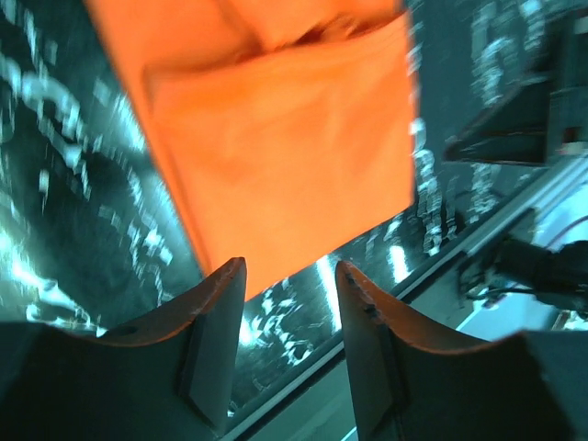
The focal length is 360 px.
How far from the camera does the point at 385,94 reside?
29.1 centimetres

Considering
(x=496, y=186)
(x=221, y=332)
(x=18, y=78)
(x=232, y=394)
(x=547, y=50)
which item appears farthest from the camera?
(x=496, y=186)

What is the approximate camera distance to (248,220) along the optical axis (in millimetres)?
260

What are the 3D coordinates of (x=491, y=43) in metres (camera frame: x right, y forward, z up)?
(0.212, 0.383, 0.195)

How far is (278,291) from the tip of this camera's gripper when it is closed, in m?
0.175

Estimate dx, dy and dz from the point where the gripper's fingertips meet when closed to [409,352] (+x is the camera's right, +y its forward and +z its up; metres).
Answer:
(0.021, -0.088, -0.003)

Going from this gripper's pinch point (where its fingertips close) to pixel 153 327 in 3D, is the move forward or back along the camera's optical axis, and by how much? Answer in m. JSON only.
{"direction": "back", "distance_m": 0.071}

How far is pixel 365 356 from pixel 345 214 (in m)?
0.223

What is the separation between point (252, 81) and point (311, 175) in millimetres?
85

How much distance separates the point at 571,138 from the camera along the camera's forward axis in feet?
0.828

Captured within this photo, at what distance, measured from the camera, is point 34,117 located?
0.610 ft

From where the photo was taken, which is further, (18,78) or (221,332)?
(18,78)

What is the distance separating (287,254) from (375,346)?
210mm

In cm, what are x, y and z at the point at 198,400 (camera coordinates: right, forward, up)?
(-2.3, 8.3, -4.1)

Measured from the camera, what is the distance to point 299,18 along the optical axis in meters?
0.231

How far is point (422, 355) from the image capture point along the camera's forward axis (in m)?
0.055

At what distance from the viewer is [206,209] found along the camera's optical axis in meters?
0.243

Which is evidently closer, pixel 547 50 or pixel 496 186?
pixel 547 50

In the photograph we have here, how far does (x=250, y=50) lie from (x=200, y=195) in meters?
0.099

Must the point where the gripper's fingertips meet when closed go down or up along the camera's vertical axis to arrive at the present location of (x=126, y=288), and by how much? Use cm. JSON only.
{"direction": "down", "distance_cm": 2.5}

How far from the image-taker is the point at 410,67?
0.299 metres

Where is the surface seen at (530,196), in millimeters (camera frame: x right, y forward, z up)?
(364, 549, 43)

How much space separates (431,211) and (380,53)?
204 millimetres

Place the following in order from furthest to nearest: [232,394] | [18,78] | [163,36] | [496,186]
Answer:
[496,186]
[232,394]
[163,36]
[18,78]

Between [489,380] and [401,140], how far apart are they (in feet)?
0.990

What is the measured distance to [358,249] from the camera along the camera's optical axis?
362mm

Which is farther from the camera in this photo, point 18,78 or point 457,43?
point 457,43
